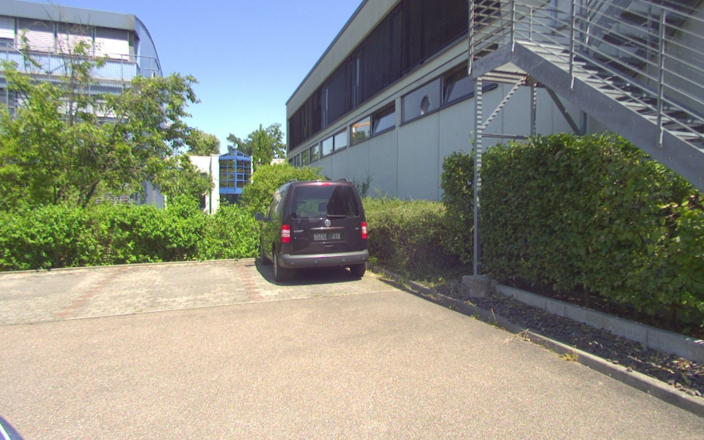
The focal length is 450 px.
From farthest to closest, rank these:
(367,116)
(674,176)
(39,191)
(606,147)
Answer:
(367,116) → (39,191) → (606,147) → (674,176)

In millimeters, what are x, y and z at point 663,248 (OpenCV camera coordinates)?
(2680, 237, 3846)

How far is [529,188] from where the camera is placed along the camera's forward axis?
5374 mm

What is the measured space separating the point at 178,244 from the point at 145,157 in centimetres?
423

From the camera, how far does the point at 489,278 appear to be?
6345 millimetres

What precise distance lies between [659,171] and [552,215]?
4.22 feet

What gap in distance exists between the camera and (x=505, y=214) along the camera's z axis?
5.85 m

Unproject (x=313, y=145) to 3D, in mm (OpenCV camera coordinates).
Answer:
(-2304, -4379, 27321)

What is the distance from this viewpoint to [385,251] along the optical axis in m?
9.39

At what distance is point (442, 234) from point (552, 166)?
3174mm

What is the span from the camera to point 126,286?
8450 mm

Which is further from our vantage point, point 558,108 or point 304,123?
point 304,123

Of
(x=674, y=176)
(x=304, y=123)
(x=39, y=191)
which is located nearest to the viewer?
(x=674, y=176)

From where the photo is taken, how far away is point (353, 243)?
8321 millimetres

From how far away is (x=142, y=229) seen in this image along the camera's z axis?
10.9m

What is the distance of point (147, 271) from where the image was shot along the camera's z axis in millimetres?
10344

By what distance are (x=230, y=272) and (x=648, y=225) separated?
328 inches

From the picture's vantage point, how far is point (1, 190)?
10.9 meters

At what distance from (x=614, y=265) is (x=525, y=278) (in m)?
1.36

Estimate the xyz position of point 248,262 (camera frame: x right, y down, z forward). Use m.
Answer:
(-2.63, 1.05, 11.55)

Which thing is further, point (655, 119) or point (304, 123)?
point (304, 123)

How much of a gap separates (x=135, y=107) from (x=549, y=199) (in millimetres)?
13599

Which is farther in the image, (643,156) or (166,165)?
(166,165)
